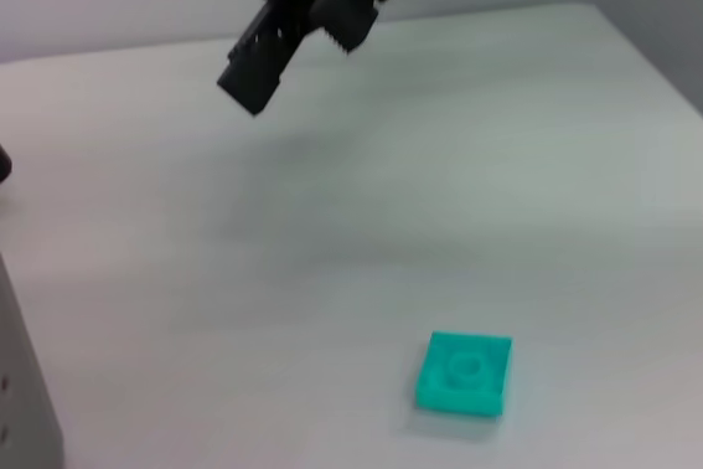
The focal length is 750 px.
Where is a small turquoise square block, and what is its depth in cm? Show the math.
Pixel: (466, 366)
Edges: (422, 367), (506, 378)
Apparent span = √((506 − 422)² + (378 − 367)²) = 85 px
Physical span ≈ 3.0 cm
Depth = focal length × physical span ÷ apparent span = 750 × 3.0 ÷ 85 = 26.5 cm
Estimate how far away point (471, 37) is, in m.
0.652
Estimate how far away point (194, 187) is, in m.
0.454
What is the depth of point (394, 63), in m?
0.614
